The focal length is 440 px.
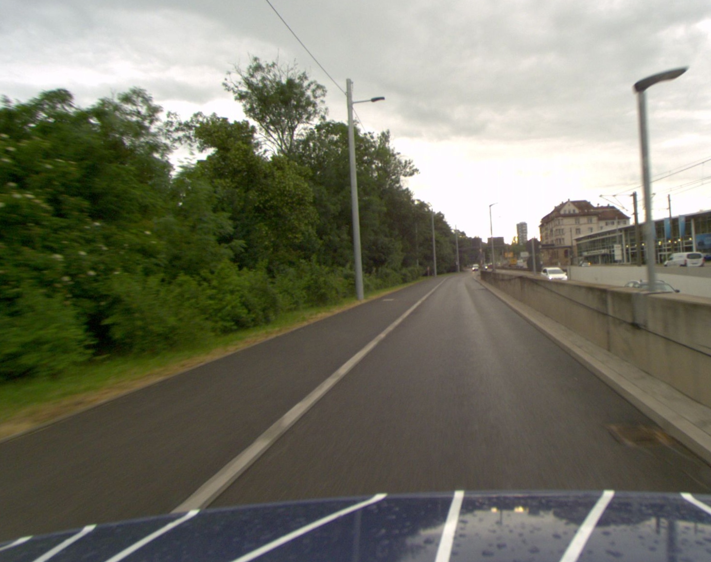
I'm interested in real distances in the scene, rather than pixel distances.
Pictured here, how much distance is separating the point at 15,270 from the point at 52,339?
239 cm

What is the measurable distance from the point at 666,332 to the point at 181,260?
12.8 meters

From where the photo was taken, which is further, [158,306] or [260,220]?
[260,220]

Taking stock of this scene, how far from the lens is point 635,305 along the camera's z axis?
493 cm

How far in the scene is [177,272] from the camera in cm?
1394

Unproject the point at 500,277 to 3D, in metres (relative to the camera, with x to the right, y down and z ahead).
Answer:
(8.33, -0.19, 23.70)

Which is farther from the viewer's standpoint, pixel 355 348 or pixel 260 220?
pixel 260 220

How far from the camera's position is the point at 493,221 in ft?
97.1

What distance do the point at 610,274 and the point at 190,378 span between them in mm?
31997

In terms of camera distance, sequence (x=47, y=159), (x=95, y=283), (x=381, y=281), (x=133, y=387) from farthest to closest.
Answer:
(x=381, y=281)
(x=47, y=159)
(x=95, y=283)
(x=133, y=387)

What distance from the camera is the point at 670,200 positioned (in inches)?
2378

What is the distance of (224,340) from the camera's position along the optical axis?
1293 centimetres

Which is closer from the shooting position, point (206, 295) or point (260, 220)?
point (206, 295)

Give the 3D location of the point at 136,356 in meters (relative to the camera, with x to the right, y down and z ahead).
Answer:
(-4.54, 1.64, 11.25)

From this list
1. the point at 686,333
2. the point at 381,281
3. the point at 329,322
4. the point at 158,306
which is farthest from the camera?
the point at 381,281

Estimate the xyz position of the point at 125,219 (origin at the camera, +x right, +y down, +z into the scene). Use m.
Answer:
(-6.22, -1.77, 14.61)

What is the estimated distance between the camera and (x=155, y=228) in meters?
13.4

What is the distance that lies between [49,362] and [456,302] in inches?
570

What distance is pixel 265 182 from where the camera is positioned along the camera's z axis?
965 inches

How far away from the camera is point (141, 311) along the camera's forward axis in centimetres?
1010

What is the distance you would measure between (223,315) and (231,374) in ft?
15.5

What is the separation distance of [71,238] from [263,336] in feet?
15.1

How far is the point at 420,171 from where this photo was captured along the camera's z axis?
53323 millimetres
